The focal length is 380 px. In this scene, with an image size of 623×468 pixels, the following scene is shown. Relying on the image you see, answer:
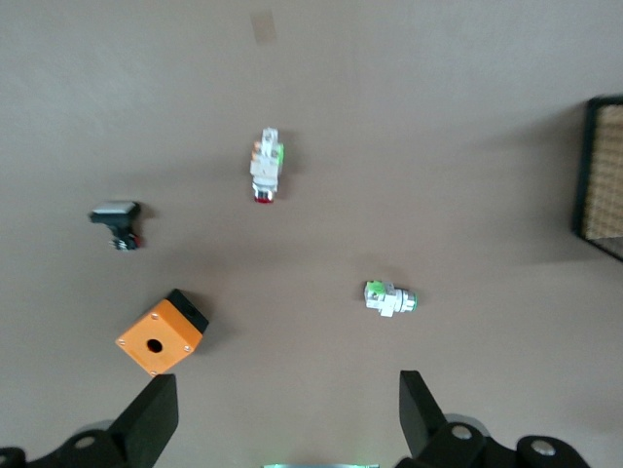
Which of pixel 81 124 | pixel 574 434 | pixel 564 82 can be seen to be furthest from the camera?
pixel 574 434

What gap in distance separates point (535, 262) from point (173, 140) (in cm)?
46.9

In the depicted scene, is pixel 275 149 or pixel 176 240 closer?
pixel 275 149

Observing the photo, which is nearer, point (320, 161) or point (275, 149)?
point (275, 149)

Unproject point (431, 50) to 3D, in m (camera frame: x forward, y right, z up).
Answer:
(0.394, 0.123, 0.198)

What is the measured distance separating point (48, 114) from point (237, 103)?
0.229 metres

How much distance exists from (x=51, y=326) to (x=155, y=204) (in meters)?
0.269

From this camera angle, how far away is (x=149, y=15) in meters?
0.399

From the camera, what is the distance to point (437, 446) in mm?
100

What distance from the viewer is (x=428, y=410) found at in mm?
118

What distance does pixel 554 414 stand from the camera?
1.819 ft

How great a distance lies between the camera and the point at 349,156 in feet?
1.440

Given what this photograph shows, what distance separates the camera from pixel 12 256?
20.32 inches

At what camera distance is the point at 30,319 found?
55.3 centimetres

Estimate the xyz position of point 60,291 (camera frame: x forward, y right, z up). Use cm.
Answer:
(53.2, -36.1, -7.5)

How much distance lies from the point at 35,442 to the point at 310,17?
0.793 m

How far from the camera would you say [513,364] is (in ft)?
1.730

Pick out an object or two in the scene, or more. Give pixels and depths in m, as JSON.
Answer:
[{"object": "orange box", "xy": [162, 332], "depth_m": 0.471}]
